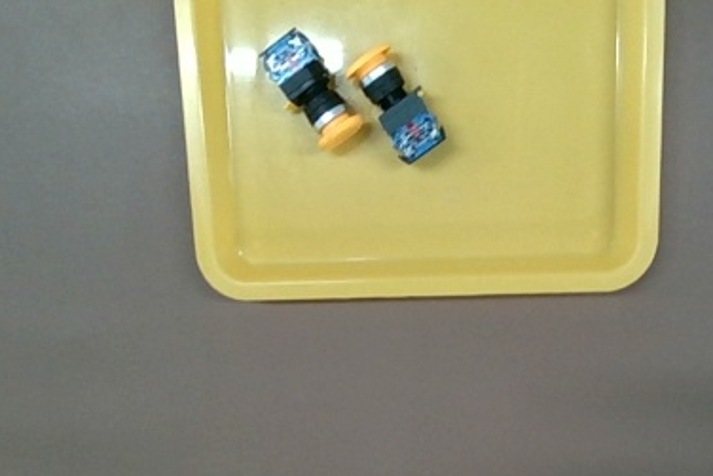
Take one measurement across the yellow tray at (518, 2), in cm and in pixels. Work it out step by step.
Real span ≈ 33.4 cm
Opposite edges: (184, 103), (660, 89)
Span in the image = √((660 − 184)² + (103 − 89)²) = 476 px
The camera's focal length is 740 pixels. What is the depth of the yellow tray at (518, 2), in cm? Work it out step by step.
Distance from the camera = focal length × real span / span in the image = 740 × 33.4 / 476 = 51.9 cm
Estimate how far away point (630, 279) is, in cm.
52.8
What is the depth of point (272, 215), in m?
0.56
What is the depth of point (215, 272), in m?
0.55
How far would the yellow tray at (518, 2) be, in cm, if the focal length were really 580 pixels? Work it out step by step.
Distance from the camera = focal length × real span / span in the image = 580 × 33.4 / 476 = 40.7 cm
